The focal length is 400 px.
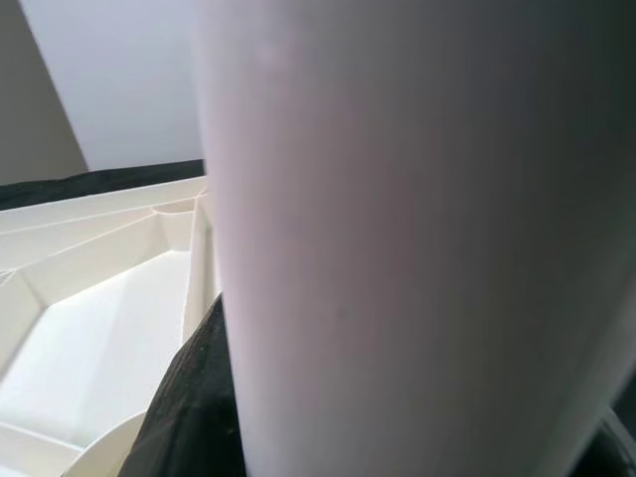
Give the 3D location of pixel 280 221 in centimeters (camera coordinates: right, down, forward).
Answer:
(-0.5, -0.2, 5.9)

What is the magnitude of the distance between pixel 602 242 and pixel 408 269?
0.028 meters

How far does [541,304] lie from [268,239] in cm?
4.1

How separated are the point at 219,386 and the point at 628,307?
0.070 m

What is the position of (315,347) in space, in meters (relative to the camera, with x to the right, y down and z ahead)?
(0.000, 0.018, 0.061)

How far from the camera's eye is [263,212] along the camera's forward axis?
0.198ft

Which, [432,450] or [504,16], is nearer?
[504,16]

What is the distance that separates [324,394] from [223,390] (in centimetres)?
1.7

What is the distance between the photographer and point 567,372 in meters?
0.065

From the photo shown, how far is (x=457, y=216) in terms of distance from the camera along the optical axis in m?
0.051

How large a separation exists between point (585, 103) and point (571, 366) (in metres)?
0.042

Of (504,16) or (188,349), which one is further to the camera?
(188,349)

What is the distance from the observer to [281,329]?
0.207 feet

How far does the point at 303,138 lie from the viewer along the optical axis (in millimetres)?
55

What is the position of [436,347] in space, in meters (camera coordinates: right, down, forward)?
(0.017, 0.017, 0.058)

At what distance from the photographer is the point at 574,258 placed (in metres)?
0.055

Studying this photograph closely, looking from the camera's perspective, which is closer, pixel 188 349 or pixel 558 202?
pixel 558 202

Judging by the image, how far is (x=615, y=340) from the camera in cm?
6.9

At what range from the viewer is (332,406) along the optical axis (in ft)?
0.209

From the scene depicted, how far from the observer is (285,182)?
0.057 meters

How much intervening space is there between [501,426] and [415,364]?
21 millimetres
